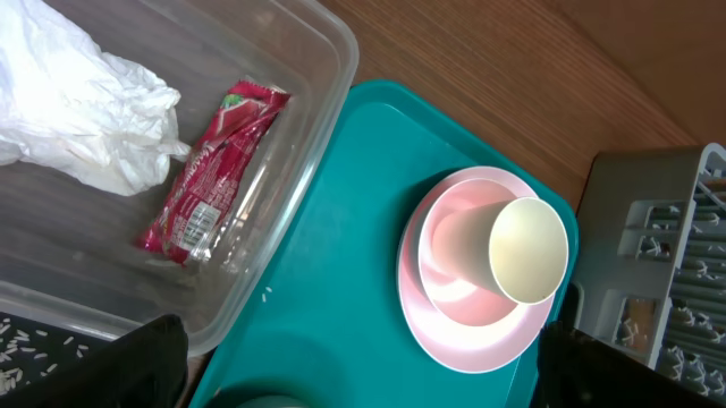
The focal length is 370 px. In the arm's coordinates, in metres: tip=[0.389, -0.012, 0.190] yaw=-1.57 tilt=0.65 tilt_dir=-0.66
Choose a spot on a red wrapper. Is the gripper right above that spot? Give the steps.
Red wrapper: at (202, 194)
Spot straight below the gripper: (252, 259)
Gap right in the picture ≈ -0.036 m
Gap up in the picture ≈ 0.046 m
Picture right, in the arm's axes = (cos(yaw), sin(yaw)) = (cos(-1.57), sin(-1.57)) = (0.001, -1.000)
Picture up, in the arm's axes = (-sin(yaw), cos(yaw)) = (1.000, 0.001)
Move = gap right × picture right + gap up × picture up = -0.036 × (0.001, -1.000) + 0.046 × (1.000, 0.001) = (0.046, 0.036) m
Goal = tip + move = (0.389, -0.012) + (0.046, 0.036) = (0.435, 0.024) m
Length of the move = √(0.046² + 0.036²) = 0.058 m
Lined up (within 0.02 m)? 0.058 ≥ 0.02, so no
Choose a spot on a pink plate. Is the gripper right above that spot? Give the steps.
Pink plate: at (470, 349)
Spot straight below the gripper: (252, 259)
Gap right in the picture ≈ 0.195 m
Gap up in the picture ≈ -0.090 m
Picture right, in the arm's axes = (cos(yaw), sin(yaw)) = (cos(-1.57), sin(-1.57)) = (0.001, -1.000)
Picture up, in the arm's axes = (-sin(yaw), cos(yaw)) = (1.000, 0.001)
Move = gap right × picture right + gap up × picture up = 0.195 × (0.001, -1.000) + (-0.090) × (1.000, 0.001) = (-0.090, -0.195) m
Goal = tip + move = (0.389, -0.012) + (-0.090, -0.195) = (0.299, -0.207) m
Length of the move = √((-0.090)² + (-0.195)²) = 0.215 m
Lined up (within 0.02 m)? 0.215 ≥ 0.02, so no
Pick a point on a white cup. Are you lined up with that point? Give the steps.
White cup: at (500, 239)
Spot straight below the gripper: (252, 259)
Gap right in the picture ≈ 0.157 m
Gap up in the picture ≈ 0.017 m
Picture right, in the arm's axes = (cos(yaw), sin(yaw)) = (cos(-1.57), sin(-1.57)) = (0.001, -1.000)
Picture up, in the arm's axes = (-sin(yaw), cos(yaw)) = (1.000, 0.001)
Move = gap right × picture right + gap up × picture up = 0.157 × (0.001, -1.000) + 0.017 × (1.000, 0.001) = (0.017, -0.157) m
Goal = tip + move = (0.389, -0.012) + (0.017, -0.157) = (0.406, -0.169) m
Length of the move = √(0.017² + (-0.157)²) = 0.158 m
Lined up (within 0.02 m)? 0.158 ≥ 0.02, so no
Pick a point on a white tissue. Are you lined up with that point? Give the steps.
White tissue: at (89, 117)
Spot straight below the gripper: (252, 259)
Gap right in the picture ≈ -0.095 m
Gap up in the picture ≈ 0.086 m
Picture right, in the arm's axes = (cos(yaw), sin(yaw)) = (cos(-1.57), sin(-1.57)) = (0.001, -1.000)
Picture up, in the arm's axes = (-sin(yaw), cos(yaw)) = (1.000, 0.001)
Move = gap right × picture right + gap up × picture up = -0.095 × (0.001, -1.000) + 0.086 × (1.000, 0.001) = (0.086, 0.095) m
Goal = tip + move = (0.389, -0.012) + (0.086, 0.095) = (0.475, 0.083) m
Length of the move = √(0.086² + 0.095²) = 0.128 m
Lined up (within 0.02 m)? 0.128 ≥ 0.02, so no
